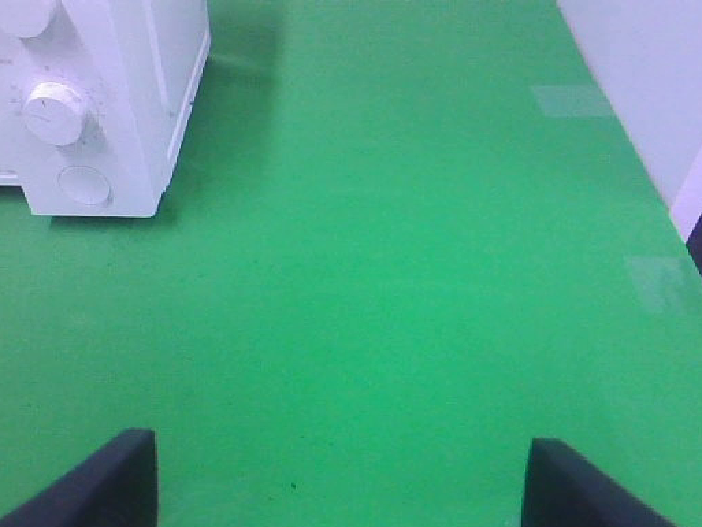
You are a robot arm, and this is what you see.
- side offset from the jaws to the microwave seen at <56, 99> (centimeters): left by 17.2
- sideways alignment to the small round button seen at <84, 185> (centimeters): left by 17.9
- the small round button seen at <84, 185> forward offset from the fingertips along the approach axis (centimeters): 38.9
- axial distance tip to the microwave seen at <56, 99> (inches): 13.6
